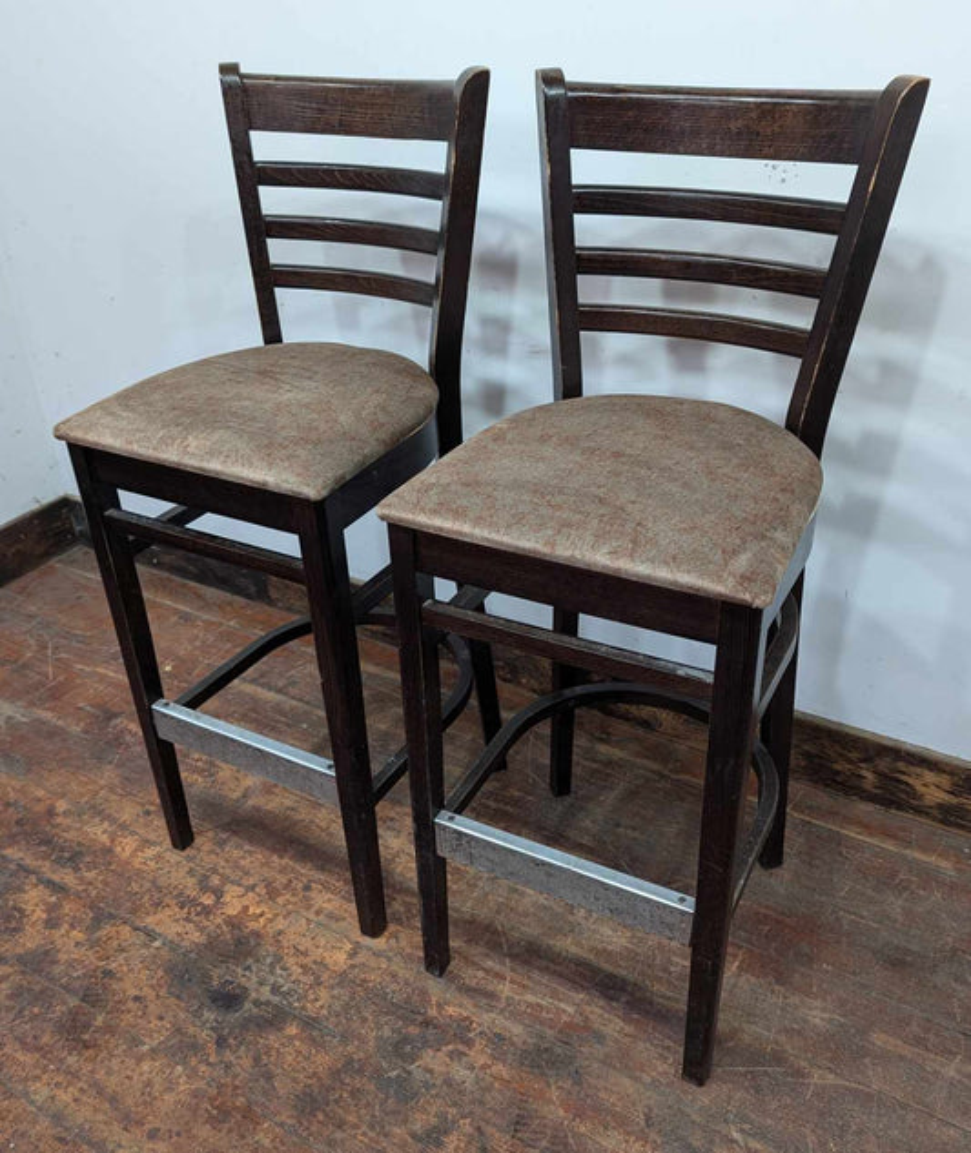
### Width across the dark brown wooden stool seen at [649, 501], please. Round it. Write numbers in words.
Forty-two centimetres

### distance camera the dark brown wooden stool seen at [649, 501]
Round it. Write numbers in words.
One hundred seventy-nine centimetres

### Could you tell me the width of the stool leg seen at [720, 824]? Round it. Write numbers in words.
Four centimetres

